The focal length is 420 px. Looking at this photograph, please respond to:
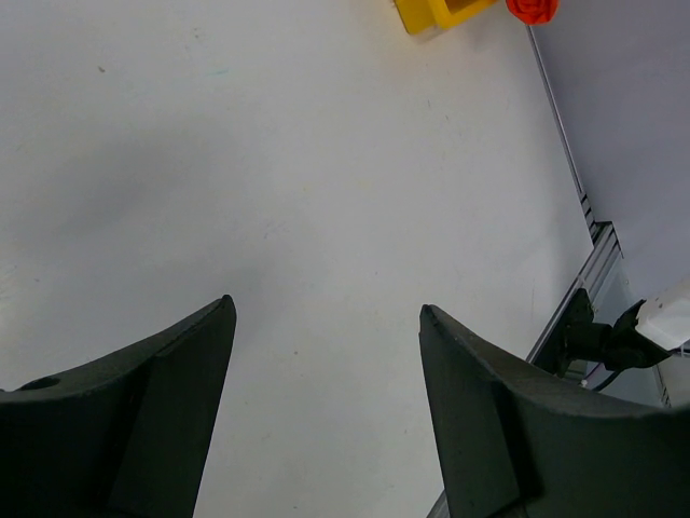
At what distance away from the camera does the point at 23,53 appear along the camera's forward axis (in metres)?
0.268

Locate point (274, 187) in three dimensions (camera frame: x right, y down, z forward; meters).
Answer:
(-0.062, -0.067, 0.379)

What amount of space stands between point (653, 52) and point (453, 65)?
35.1cm

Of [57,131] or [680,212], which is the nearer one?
[57,131]

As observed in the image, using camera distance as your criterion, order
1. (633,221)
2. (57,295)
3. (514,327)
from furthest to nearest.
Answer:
(633,221)
(514,327)
(57,295)

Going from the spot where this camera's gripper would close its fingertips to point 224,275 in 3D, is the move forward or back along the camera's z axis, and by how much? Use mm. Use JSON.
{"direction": "forward", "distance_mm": 200}

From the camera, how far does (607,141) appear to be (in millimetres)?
752

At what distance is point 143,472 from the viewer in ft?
0.276

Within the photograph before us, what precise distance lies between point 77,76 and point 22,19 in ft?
0.133

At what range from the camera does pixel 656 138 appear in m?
0.702

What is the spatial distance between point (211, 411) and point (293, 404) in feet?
0.918

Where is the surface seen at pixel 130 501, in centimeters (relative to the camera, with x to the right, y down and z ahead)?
(-4.2, 4.7, 8.2)

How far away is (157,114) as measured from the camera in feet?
1.044

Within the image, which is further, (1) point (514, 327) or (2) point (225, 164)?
(1) point (514, 327)

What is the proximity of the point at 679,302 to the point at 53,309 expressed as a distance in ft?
2.168

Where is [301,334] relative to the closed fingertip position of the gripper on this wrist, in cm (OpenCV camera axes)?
(-3.3, 5.0, 24.6)

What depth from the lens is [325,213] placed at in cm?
41.3

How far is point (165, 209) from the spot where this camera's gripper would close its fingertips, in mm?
223

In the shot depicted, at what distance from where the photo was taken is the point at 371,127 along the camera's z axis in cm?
45.2

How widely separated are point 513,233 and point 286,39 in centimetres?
41.8

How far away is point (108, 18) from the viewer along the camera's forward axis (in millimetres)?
298

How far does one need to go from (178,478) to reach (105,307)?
232 millimetres

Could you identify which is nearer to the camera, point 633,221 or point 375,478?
point 375,478

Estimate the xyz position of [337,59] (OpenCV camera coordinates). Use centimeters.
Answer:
(-0.5, -20.4, 42.5)

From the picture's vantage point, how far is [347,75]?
0.433m

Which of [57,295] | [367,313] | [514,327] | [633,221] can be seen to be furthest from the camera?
[633,221]

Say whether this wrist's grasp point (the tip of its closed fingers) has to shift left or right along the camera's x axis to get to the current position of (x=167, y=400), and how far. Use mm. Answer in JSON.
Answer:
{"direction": "left", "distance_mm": 34}
